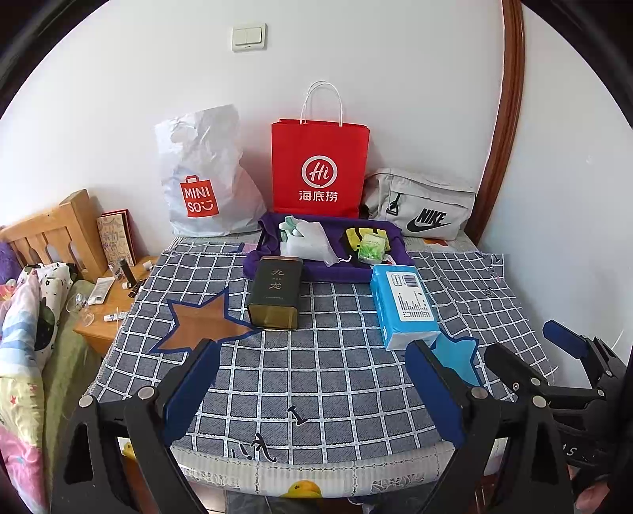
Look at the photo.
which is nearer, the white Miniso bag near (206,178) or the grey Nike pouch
the white Miniso bag
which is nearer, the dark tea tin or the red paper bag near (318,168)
the dark tea tin
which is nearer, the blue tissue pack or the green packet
the blue tissue pack
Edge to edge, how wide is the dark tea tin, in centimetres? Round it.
8 centimetres
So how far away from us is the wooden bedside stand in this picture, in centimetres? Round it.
59 centimetres
